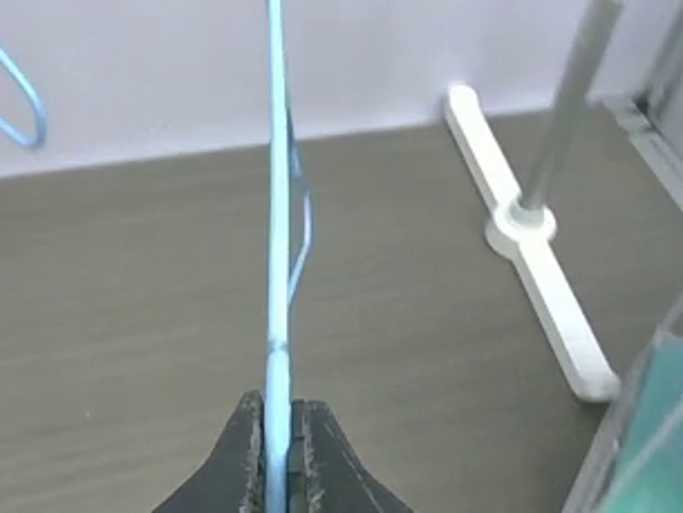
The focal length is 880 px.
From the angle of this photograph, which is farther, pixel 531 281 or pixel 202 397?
pixel 531 281

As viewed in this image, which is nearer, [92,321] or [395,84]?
[92,321]

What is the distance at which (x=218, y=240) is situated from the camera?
2.526 feet

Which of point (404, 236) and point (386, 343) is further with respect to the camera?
point (404, 236)

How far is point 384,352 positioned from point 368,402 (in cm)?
5.0

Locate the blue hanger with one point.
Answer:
[278,153]

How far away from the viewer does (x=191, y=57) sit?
77.2cm

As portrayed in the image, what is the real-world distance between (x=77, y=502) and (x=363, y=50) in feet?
1.57

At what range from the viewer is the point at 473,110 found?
89.7cm

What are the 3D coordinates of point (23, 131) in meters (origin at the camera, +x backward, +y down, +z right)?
(-0.769, -0.110, -0.280)

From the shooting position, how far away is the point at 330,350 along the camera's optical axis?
0.71 meters

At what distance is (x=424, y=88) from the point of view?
2.929ft

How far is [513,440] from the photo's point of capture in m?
0.67

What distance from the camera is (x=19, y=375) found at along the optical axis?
65.3 centimetres

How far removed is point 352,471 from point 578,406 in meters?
0.63

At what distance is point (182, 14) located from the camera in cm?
74.0

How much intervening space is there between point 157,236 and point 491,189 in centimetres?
30.9

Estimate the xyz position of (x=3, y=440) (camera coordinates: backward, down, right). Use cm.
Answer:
(-61.5, 13.2, -24.3)
